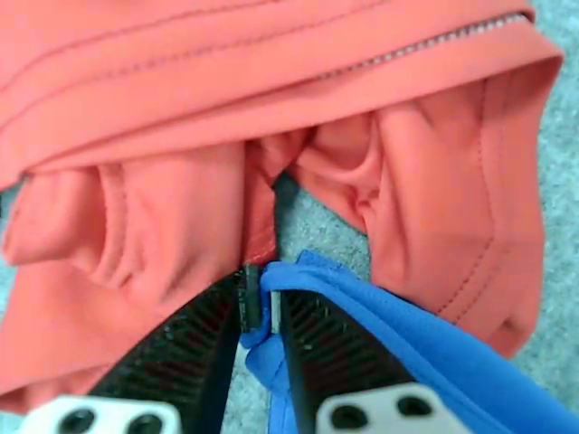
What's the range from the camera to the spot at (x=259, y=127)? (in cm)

9.4

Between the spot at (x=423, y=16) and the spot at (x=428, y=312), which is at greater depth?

spot at (x=428, y=312)

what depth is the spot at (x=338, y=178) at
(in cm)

11.6

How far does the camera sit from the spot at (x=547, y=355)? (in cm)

12.7

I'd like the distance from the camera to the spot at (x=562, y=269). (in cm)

12.5

